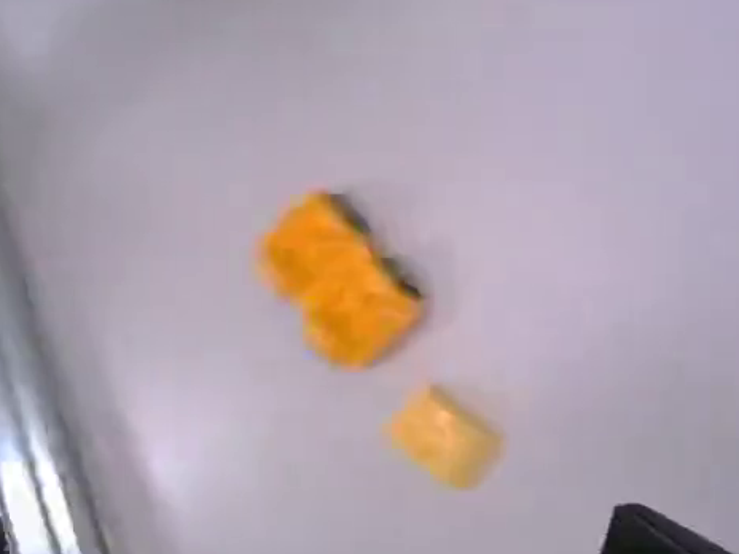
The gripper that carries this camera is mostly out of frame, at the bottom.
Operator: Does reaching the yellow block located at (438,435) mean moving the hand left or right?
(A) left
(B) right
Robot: (B)
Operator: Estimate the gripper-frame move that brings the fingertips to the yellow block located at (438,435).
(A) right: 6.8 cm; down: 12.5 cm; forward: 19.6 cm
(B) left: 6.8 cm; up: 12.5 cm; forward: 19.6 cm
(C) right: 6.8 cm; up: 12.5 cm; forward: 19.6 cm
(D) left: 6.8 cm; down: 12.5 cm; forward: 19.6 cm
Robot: (A)
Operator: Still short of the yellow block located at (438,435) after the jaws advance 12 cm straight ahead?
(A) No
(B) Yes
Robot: (B)
